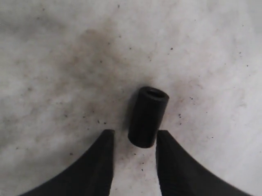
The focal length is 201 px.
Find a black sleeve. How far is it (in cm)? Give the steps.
Location: (148, 116)
Endpoints: (136, 146), (155, 88)
Size in pixels = √((155 - 136)² + (146 - 88)²) = 61 px
Real size ≈ 3.7 cm
Distance = focal length × real size / size in pixels = 201 × 3.7 / 61 = 12.2 cm
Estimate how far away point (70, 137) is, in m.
0.11
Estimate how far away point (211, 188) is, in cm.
6.4
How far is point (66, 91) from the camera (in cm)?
10.0
